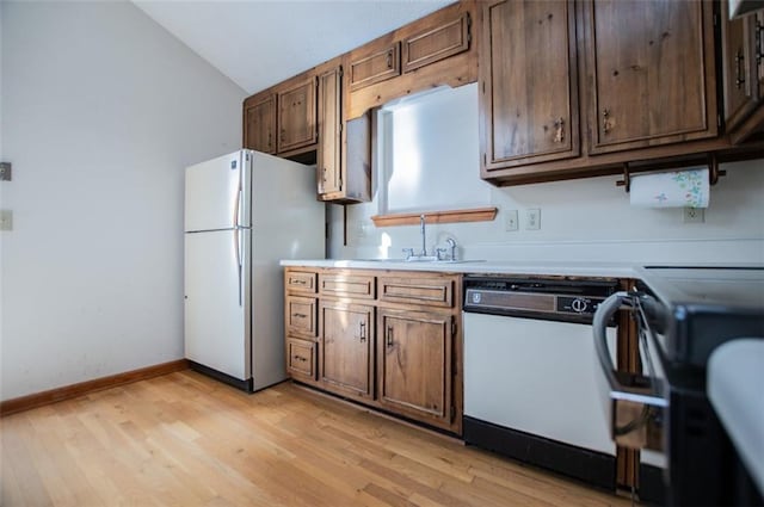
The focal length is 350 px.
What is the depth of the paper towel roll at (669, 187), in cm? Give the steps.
Edges: (629, 187), (710, 187)
Physical size ≈ 35.7 cm
Apparent size = 710 − 629 = 81 px
Distance from the camera = focal length × physical size ÷ apparent size = 350 × 35.7 ÷ 81 = 154.3 cm
